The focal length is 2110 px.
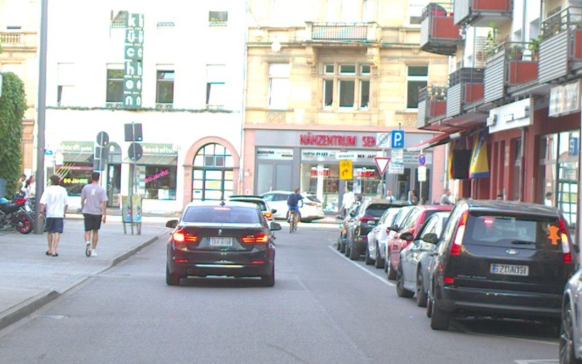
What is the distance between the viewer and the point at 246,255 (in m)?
33.8

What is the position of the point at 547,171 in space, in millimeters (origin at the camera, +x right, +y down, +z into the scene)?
(6881, -277, 56626)

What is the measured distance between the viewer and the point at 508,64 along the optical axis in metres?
61.0

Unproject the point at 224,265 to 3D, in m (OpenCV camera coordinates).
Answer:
(-1.07, 1.33, 33.94)

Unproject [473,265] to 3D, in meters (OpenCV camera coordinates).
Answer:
(2.14, 0.97, 24.82)

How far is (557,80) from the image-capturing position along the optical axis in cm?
4449

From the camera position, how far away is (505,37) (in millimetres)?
61003

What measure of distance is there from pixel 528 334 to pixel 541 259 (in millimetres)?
1489

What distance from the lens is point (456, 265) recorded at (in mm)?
25411

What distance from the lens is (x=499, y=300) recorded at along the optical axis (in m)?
24.5

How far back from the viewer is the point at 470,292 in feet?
80.7

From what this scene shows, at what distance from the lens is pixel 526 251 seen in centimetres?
2467

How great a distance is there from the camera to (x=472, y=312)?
24979 millimetres

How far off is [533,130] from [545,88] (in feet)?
38.3
